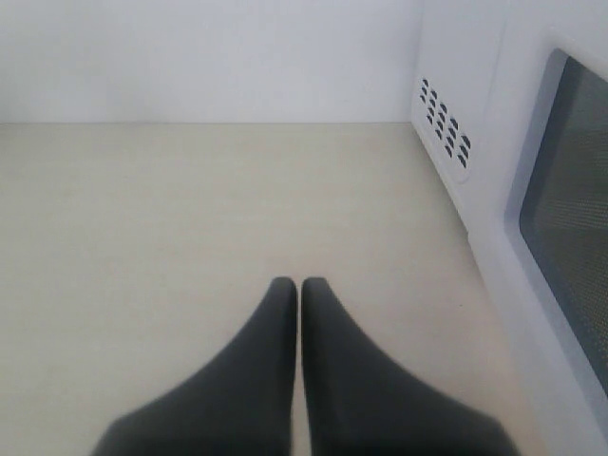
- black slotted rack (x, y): not in the image
